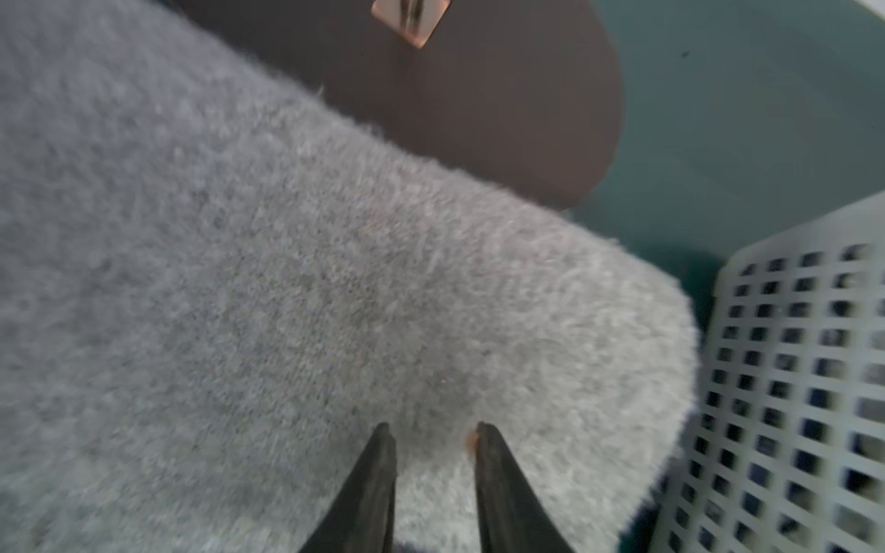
wrist camera: gripper needs up or down to point at the white perforated plastic basket near (779, 475)? Format: JSON Answer: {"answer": "down"}
Tell me the sideways distance I'd have to cover to line up with the white perforated plastic basket near (779, 475). Measure in centimeters. Format: JSON Use signs: + is right. Answer: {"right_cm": 11.7}
i need the depth for the white perforated plastic basket near (779, 475)
Measure in centimeters. Format: JSON Answer: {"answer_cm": 10.6}
